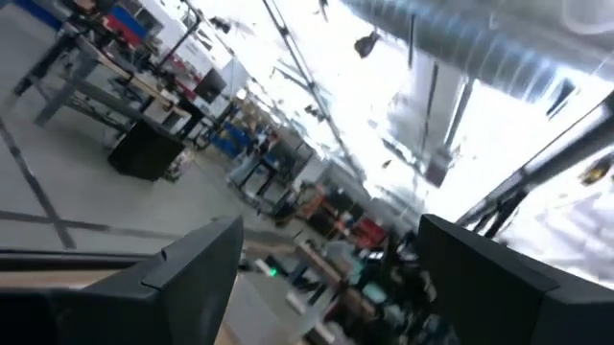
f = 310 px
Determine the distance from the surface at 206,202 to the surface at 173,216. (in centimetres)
That's roughly 112.9 cm.
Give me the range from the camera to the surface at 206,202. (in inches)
169.2 in, roughly.
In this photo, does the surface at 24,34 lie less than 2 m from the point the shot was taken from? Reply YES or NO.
NO
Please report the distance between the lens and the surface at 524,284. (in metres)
About 0.064 m.
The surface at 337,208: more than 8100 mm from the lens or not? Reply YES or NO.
NO
